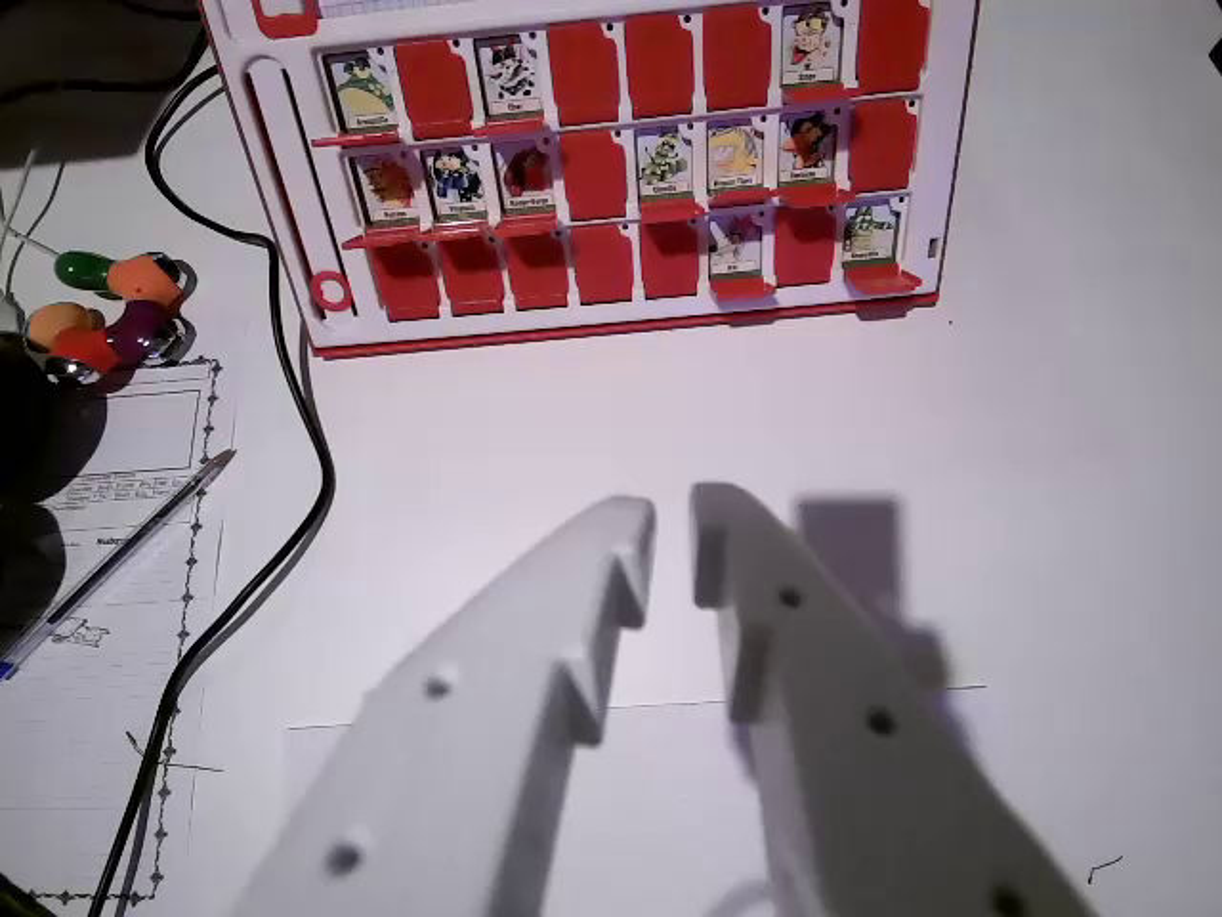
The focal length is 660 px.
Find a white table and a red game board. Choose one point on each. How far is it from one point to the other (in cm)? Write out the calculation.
White table: at (1070, 440), depth ≈ 30.5 cm
Red game board: at (611, 170), depth ≈ 29.2 cm
Difference in the image plane ≈ 24.2 cm
Depth difference = 30.5 - 29.2 = 1.3 cm
Straight-line distance = √(difference in the image plane² + depth difference²) = √(24.2² + 1.3²) = 24.2 cm
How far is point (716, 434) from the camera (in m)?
0.314
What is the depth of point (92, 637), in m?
0.300
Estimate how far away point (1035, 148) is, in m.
0.349
